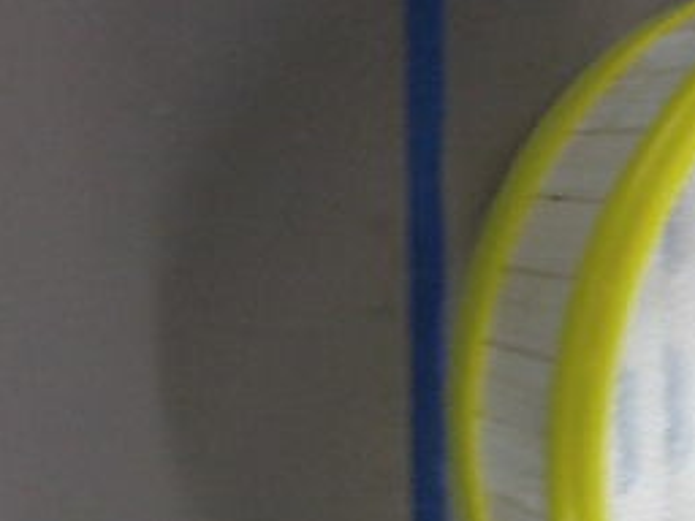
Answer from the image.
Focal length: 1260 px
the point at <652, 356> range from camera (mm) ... 295
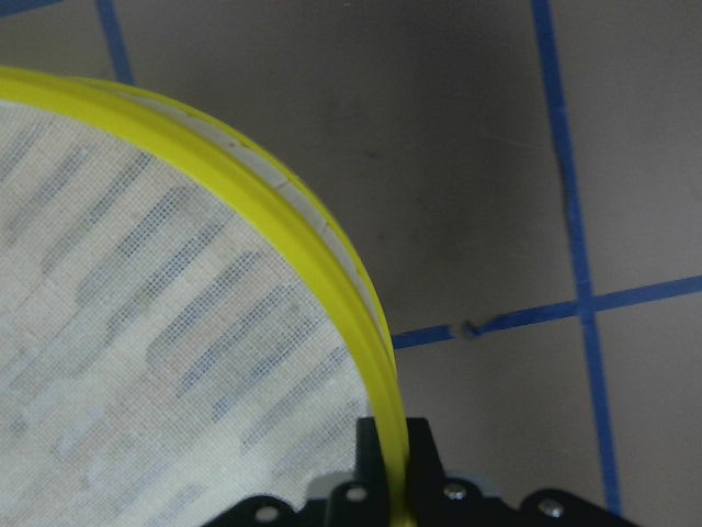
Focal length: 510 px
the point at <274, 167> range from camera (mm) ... 132
